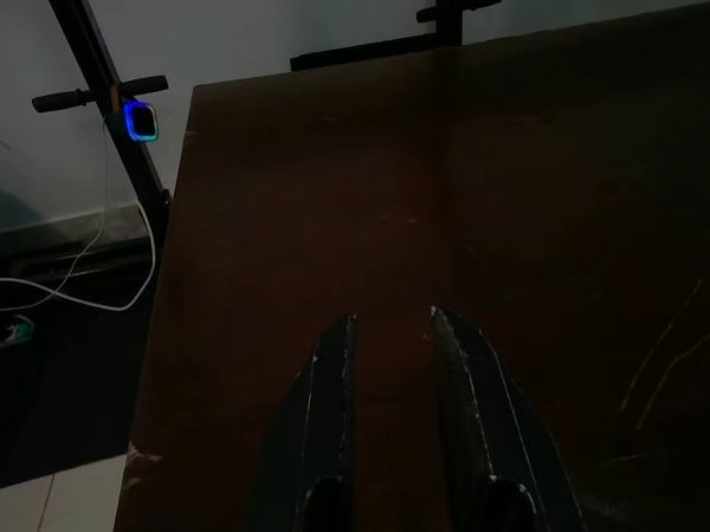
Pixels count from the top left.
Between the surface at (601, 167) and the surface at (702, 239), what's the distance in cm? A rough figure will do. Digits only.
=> 10
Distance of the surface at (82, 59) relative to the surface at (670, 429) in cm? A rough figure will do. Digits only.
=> 108
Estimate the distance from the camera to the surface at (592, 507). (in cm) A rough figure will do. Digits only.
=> 18
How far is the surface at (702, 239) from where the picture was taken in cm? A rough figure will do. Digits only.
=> 28
